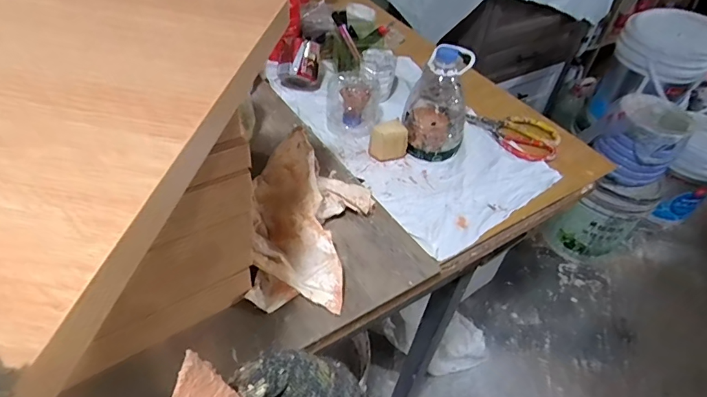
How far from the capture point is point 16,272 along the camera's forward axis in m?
0.170

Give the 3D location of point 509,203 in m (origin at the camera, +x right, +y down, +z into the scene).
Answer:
(0.237, 0.007, 0.670)

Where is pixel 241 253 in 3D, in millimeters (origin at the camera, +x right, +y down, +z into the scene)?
(-109, 54, 431)

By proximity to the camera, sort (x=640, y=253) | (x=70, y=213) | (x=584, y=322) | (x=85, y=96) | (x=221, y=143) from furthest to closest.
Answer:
(x=640, y=253)
(x=584, y=322)
(x=221, y=143)
(x=85, y=96)
(x=70, y=213)

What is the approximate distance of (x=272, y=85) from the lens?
2.658ft

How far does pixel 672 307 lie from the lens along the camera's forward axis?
5.053 feet

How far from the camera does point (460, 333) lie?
136.3cm

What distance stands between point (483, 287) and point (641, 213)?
56.8 centimetres

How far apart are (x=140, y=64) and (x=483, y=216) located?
489 mm

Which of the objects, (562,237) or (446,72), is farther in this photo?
(562,237)

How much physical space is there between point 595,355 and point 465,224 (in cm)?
113.6

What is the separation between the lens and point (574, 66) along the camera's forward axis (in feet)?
6.925

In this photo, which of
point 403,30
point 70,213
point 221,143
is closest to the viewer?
point 70,213

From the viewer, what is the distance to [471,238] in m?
0.608

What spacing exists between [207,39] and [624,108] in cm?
142.1

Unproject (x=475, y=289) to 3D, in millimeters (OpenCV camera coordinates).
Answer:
(426, 318, 1537)

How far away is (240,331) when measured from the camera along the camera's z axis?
0.477 meters

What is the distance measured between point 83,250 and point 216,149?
0.576ft

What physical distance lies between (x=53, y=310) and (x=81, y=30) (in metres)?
0.231

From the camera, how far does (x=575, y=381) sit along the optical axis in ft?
4.469

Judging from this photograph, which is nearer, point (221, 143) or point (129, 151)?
point (129, 151)

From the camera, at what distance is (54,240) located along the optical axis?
0.182 meters

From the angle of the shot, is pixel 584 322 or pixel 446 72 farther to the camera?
pixel 584 322
